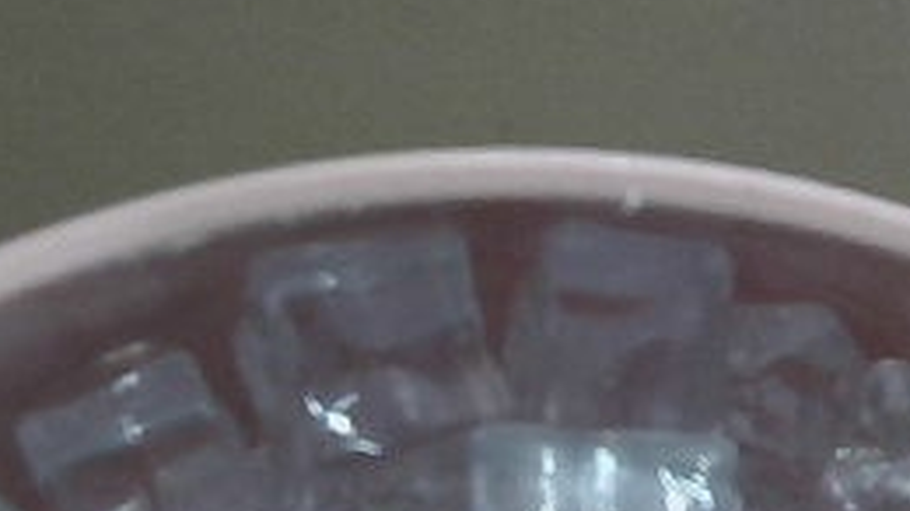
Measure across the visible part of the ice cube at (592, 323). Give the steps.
Actual size: about 2.1 cm
Edges: (514, 319), (723, 332)
Size in the image = sqrt((723 - 514)^2 + (332 - 319)^2) = 209 px
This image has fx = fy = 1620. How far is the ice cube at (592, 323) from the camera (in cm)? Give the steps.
Depth = focal length * actual size / size in the image = 1620 * 2.1 / 209 = 16.3 cm
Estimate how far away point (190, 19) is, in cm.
21.0
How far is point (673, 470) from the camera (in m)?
0.152
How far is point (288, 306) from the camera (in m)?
0.160
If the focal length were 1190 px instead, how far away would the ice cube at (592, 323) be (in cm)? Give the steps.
Depth = focal length * actual size / size in the image = 1190 * 2.1 / 209 = 12.0 cm
